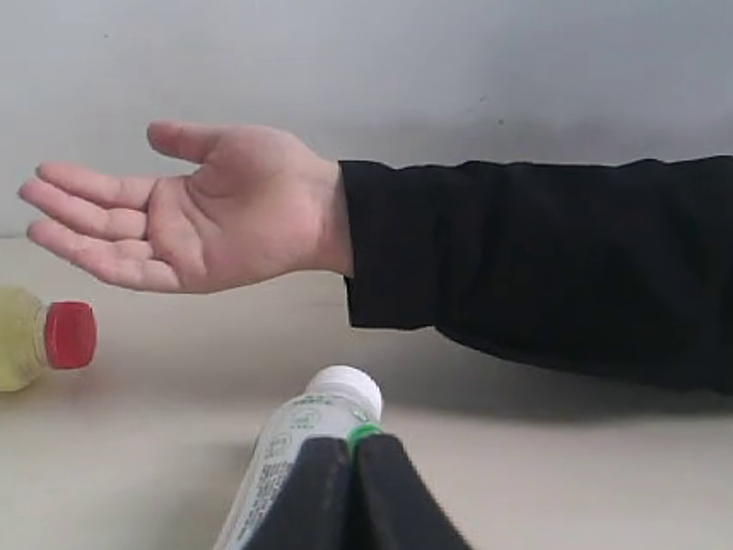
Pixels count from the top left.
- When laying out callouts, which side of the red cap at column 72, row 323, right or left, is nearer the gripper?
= right
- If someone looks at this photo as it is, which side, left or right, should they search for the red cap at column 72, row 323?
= left
